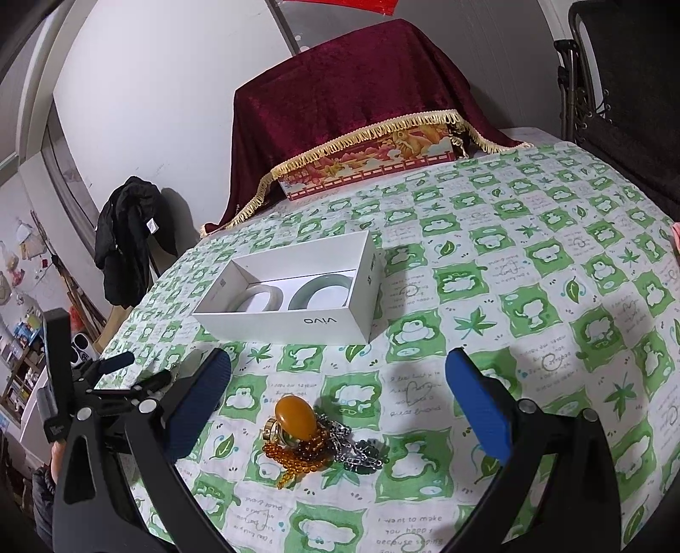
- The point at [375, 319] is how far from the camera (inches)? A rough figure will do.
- 8 inches
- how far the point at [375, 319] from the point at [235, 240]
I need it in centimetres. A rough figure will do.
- 41 centimetres
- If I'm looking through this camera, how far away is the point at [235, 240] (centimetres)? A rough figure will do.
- 52 centimetres
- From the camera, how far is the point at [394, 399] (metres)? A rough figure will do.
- 0.15 metres
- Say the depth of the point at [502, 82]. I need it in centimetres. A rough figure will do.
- 46 centimetres
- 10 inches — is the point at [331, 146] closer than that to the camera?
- No
